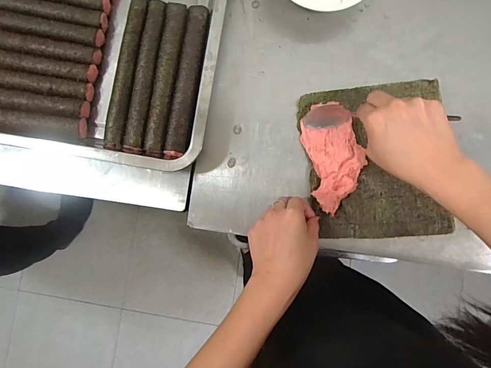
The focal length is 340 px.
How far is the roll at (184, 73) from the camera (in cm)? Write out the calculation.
Opposite edges: (201, 5), (174, 159)
Actual size ≈ 20.8 cm
Size in pixels = √((201 − 174)² + (159 − 5)²) = 156 px
Depth = focal length × actual size / size in pixels = 340 × 20.8 / 156 = 45.3 cm
